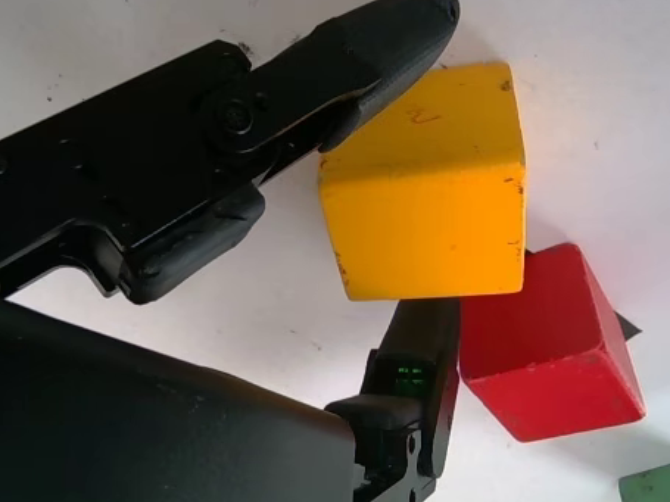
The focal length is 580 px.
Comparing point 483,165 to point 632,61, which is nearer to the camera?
point 483,165

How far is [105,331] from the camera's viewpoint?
27.4 centimetres

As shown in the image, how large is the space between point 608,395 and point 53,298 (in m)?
0.229

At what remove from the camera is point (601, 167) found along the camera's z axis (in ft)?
0.598

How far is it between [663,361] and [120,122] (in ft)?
0.801

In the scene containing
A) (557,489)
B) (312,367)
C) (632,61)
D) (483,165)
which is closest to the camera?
(483,165)

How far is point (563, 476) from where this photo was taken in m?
0.327

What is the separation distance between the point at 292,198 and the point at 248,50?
5.3cm

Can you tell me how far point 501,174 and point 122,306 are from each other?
0.614 feet

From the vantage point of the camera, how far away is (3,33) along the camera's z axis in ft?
0.561

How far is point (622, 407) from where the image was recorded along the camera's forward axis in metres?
0.191

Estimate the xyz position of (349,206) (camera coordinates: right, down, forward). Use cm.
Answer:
(0.4, -1.1, 14.6)

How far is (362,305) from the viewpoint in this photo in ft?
0.787

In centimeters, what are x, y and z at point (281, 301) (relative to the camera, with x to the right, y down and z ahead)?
(-2.3, 2.1, 24.4)

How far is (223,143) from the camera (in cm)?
8.6

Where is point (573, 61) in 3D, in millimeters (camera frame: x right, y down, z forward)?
(64, -51, 160)

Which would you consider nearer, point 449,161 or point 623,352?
point 449,161

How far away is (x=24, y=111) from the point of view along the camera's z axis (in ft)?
0.622

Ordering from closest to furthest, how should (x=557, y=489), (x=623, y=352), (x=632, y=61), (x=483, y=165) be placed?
(x=483, y=165)
(x=632, y=61)
(x=623, y=352)
(x=557, y=489)

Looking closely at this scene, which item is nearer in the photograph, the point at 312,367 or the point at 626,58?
the point at 626,58

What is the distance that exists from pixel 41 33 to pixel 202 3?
52 millimetres

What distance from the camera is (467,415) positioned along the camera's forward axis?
28.9cm
